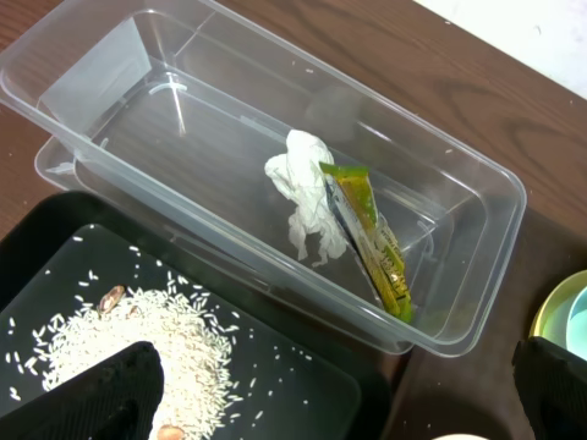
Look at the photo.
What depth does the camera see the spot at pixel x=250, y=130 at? The spot at pixel x=250, y=130 appears at a camera distance of 36.3 cm.
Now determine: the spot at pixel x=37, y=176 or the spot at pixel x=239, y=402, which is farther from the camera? Checking the spot at pixel x=37, y=176 against the spot at pixel x=239, y=402, the farther from the camera turns out to be the spot at pixel x=37, y=176.
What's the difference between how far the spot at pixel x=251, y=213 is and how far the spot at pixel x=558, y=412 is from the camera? The difference in camera distance, the spot at pixel x=251, y=213 minus the spot at pixel x=558, y=412, is 26.6 cm.
